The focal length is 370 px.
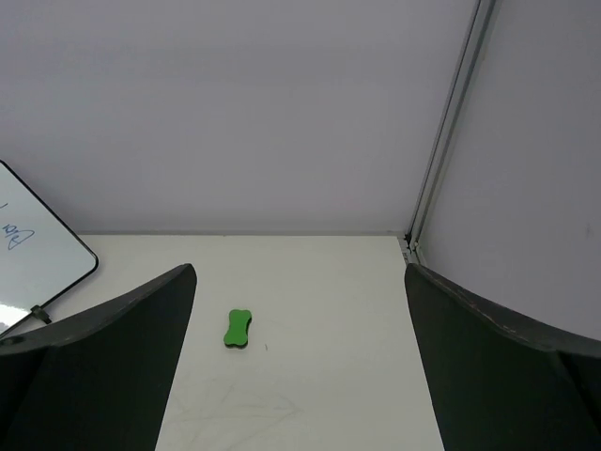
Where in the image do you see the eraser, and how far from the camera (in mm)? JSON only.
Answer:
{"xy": [238, 329], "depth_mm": 655}

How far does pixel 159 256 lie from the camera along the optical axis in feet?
2.63

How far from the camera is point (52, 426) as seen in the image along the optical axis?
68 millimetres

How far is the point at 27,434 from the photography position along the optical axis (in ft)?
0.21

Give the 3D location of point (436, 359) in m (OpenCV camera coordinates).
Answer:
(0.043, 0.042, 0.118)

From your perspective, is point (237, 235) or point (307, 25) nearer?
point (307, 25)

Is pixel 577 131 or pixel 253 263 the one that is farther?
pixel 253 263

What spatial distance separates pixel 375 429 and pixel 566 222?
0.39 meters

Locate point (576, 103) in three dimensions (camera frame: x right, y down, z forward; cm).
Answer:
(31.7, -14.6, 41.8)

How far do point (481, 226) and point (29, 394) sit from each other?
65.4cm

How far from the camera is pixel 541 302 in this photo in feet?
1.54

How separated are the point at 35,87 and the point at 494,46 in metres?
0.79

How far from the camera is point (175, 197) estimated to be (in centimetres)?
81.4

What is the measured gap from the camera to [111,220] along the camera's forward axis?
2.790 ft

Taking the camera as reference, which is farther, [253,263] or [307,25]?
[253,263]

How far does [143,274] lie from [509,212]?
68.5 centimetres

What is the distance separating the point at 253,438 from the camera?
0.54 metres

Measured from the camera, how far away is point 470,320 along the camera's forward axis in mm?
94
